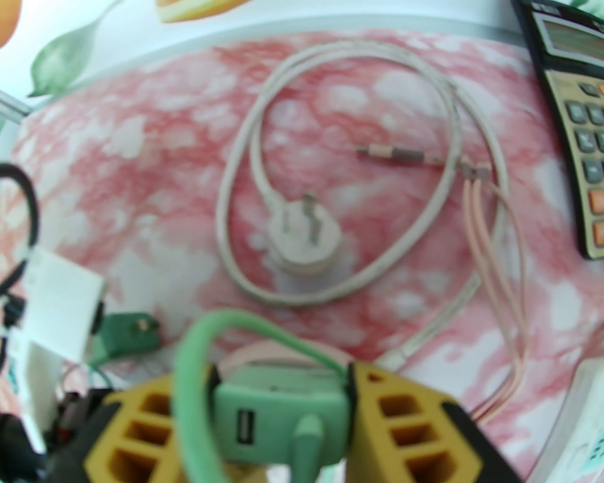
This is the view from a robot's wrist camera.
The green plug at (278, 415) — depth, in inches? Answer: 2.8 inches
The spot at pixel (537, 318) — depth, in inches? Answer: 4.9 inches
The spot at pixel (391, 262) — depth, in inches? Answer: 6.2 inches
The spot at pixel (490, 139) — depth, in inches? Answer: 5.9 inches
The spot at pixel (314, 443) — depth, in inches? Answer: 2.4 inches
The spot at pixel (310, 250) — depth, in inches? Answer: 6.0 inches
